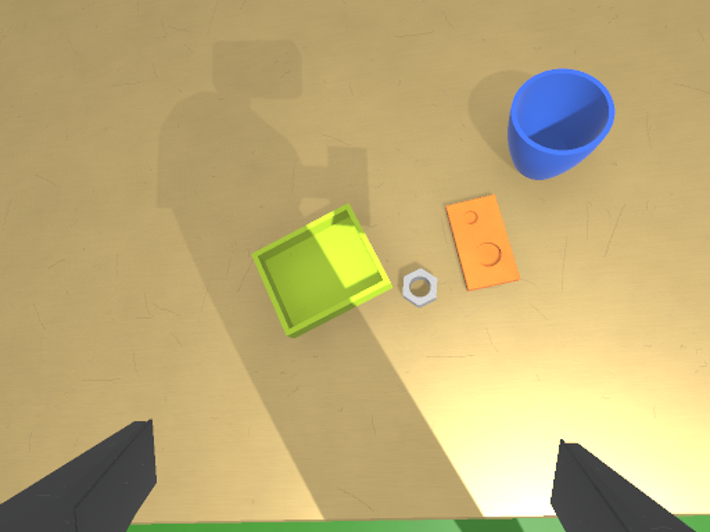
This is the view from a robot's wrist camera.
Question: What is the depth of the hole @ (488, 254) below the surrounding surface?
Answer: roughly 0.004 m

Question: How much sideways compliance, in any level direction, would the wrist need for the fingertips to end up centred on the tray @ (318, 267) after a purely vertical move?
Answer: roughly 0.122 m

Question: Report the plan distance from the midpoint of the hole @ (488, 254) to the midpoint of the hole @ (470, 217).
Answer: roughly 0.033 m

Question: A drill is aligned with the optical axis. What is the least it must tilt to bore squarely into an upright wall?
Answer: roughly 73 deg

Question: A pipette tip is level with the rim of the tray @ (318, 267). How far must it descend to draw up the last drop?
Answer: roughly 0.016 m

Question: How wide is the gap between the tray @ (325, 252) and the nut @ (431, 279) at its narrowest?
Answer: roughly 0.009 m

